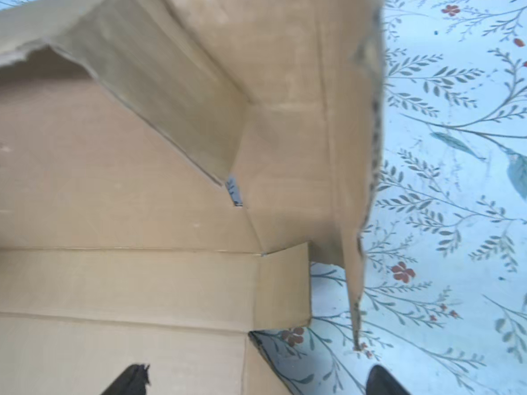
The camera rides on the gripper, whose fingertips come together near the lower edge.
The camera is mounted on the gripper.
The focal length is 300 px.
Find the gripper displacement, left-right and up-down in the camera view, that aligns it with the box at pixel (64, 125). A rough figure will do.
Left: 83 mm; up: 59 mm
How far must I push the gripper forward so the fingertips line up with the box at pixel (64, 125)? A rough figure will do.
75 mm
